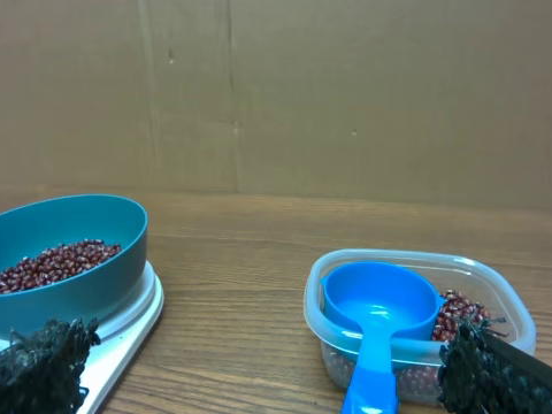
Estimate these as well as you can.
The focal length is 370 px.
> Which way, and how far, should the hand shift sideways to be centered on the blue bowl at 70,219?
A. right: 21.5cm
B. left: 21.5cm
B. left: 21.5cm
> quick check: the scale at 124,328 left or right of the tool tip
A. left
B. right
A. left
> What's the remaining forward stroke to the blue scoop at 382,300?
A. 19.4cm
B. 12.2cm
A. 19.4cm
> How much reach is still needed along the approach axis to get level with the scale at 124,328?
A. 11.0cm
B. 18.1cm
B. 18.1cm
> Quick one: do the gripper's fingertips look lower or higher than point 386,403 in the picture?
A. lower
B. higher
B. higher
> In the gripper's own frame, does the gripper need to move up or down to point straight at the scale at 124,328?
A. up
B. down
B. down
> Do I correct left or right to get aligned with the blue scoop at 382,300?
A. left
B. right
B. right
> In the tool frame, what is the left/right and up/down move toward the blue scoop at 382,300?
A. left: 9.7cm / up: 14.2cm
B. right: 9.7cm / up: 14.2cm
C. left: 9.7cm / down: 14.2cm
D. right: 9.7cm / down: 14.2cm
D. right: 9.7cm / down: 14.2cm
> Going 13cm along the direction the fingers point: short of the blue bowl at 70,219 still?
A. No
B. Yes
B. Yes
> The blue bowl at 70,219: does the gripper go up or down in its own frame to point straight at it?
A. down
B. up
A. down
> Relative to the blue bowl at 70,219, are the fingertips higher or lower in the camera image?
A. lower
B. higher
A. lower
